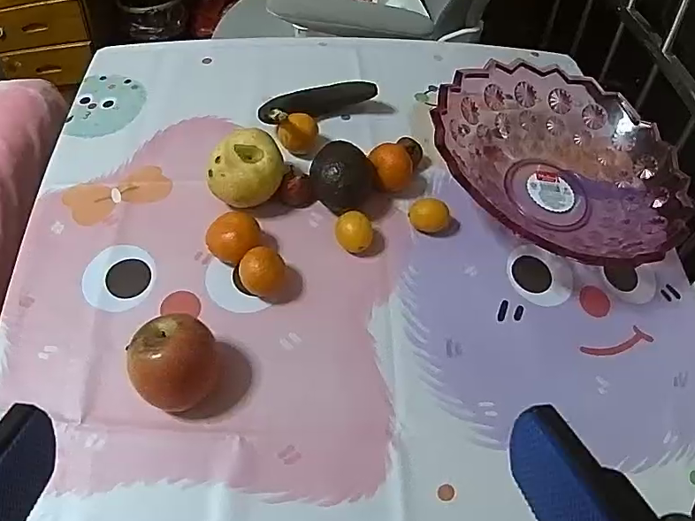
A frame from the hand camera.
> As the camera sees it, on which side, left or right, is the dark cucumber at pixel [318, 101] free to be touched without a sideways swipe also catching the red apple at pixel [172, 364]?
right
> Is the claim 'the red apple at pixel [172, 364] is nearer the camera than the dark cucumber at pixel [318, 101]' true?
yes
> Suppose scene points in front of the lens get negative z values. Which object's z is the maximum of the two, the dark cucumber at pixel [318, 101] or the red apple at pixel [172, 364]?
the red apple
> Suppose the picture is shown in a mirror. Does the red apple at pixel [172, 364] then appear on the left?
no
